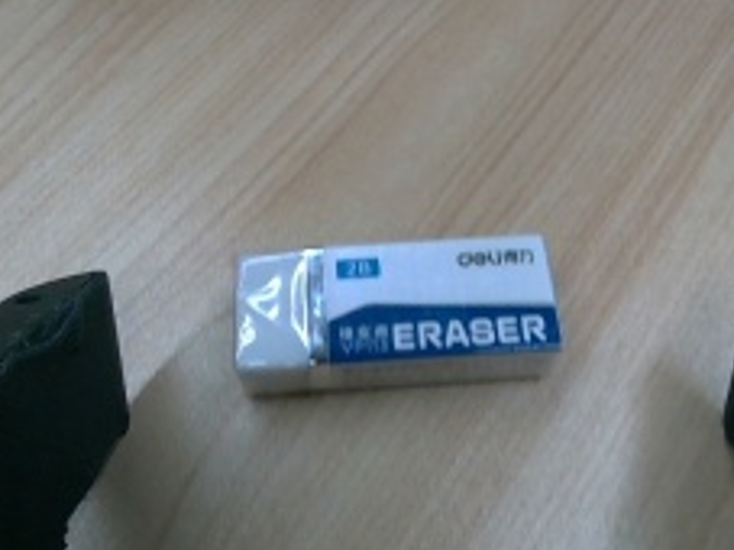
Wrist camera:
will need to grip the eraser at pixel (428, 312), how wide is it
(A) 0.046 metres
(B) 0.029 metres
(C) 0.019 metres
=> (C)
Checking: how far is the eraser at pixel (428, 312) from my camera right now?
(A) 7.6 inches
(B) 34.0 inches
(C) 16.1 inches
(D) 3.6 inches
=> (D)
